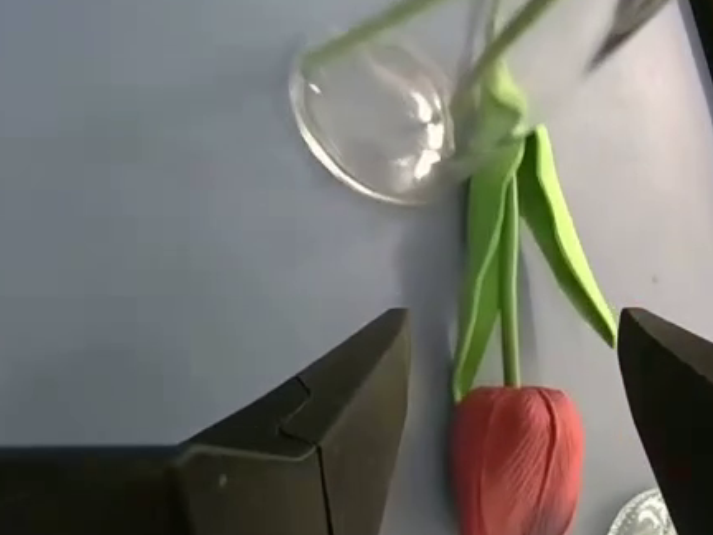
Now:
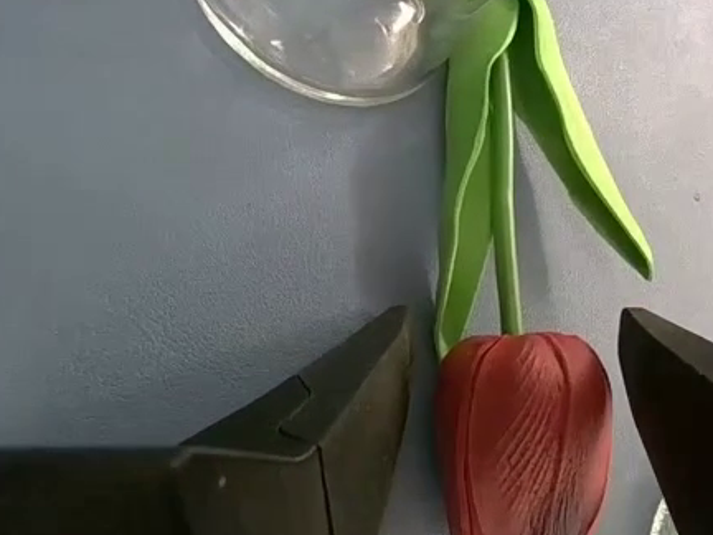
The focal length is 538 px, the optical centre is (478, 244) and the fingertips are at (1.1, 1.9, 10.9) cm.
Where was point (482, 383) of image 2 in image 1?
[495, 426]
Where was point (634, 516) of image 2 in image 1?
[594, 532]
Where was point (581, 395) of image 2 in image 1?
[563, 435]
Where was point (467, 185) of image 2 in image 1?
[486, 271]
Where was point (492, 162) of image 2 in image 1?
[502, 254]
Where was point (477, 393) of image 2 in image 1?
[491, 433]
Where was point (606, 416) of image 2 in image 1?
[578, 454]
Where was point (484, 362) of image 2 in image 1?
[497, 411]
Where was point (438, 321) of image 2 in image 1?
[455, 374]
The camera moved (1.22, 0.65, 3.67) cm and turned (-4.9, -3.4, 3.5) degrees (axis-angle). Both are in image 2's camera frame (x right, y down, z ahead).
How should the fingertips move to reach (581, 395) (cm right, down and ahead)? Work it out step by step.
Match in image 1: (563, 435)
Lens distortion: small, but the shift is too small to rely on once the turn is undone
Depth by eye ≈ 9.4 cm
Right of the camera = (x - centre x) × depth / focal length = (581 - 478) × 9.4 / 538 = 1.8 cm
Down from the camera = (y - centre y) × depth / focal length = (395 - 244) × 9.4 / 538 = 2.6 cm
From the fingertips = (right, down, depth) - fingertips = (1.8, 2.6, 9.4) - (1.1, 1.9, 10.9) = (0.7, 0.7, -1.5) cm
Between the fingers? yes
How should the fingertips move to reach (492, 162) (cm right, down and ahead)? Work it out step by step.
Match in image 1: (502, 254)
Lens distortion: small
Corrected for the turn = (502, 254) rotated by (4.9, 3.4, -3.5) degrees = (533, 205)
Shift in y = 205 - 162 = 43 px
Pixels from centre = 205 - 244 = -39 px
Depth = (focal length × move down - pixels from centre × move ahead) / shift = (538 × 0.65 - (-39) × 3.67) / 43 = (349.7 - (-143.13)) / 43 = 492.83 / 43 = 11.5 cm
Right of the camera = (x - centre x) × depth / focal length = (492 - 478) × 11.5 / 538 = 0.3 cm
Down from the camera = (y - centre y) × depth / focal length = (162 - 244) × 11.5 / 538 = -1.8 cm
From the fingertips = (right, down, depth) - fingertips = (0.3, -1.8, 11.5) - (1.1, 1.9, 10.9) = (-0.8, -3.7, 0.6) cm
Between the fingers? no
